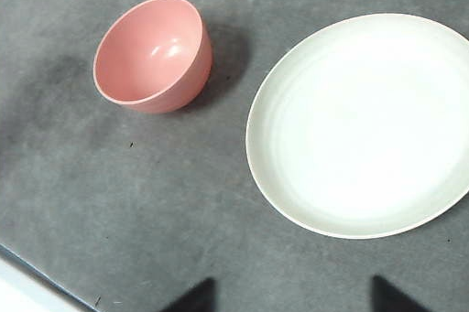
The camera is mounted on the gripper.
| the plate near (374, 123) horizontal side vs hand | right |
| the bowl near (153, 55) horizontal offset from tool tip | left: 14.9cm |
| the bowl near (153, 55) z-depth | 44.7cm |
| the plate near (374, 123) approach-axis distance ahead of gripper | 24.1cm |
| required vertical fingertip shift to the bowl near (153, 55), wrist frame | up: 4.7cm |
